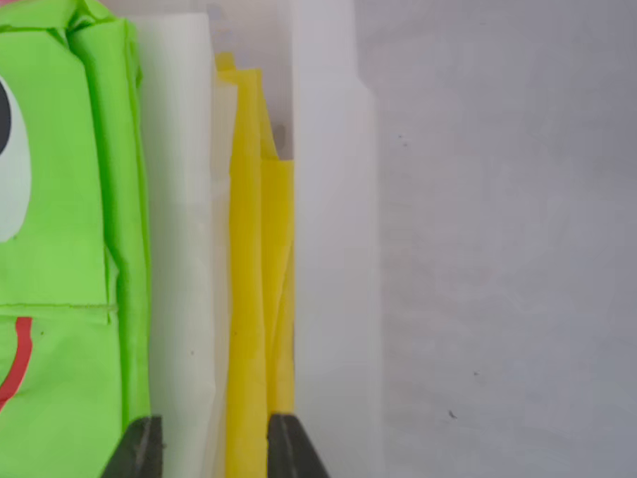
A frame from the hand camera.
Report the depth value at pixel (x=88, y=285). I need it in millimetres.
119 mm.
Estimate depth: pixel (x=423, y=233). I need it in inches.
7.8 in.
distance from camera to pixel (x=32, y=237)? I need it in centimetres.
12.2 cm.
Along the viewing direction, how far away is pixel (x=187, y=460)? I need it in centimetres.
12.3 cm.
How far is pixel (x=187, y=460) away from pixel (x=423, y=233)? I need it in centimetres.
11.8 cm.
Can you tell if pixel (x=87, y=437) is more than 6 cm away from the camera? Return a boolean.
True
